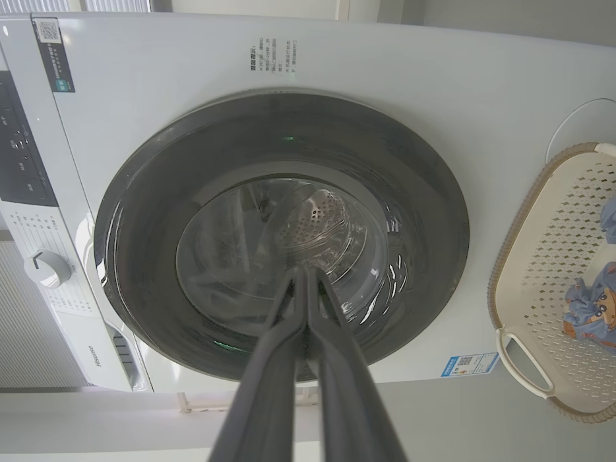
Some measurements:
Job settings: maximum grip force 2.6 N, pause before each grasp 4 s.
> How much is the width of the knob near 49,268? Give it in cm. Answer in a sentence.
The true width of the knob near 49,268 is 5.0 cm.
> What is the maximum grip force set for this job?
The maximum grip force is set to 2.6 N.
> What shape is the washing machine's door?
Round
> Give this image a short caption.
Gripper facing a front-loading washing machine
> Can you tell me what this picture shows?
A gripper is in front of a white front-loading washing machine with its round door closed, and a cream basket holding some blue cloth is off to the right.
> Tell me which of the door near 140,204 and the basket near 535,251 sits nearer to the lens. Answer in a sentence.
Checking the door near 140,204 against the basket near 535,251, the one with less depth is the door.
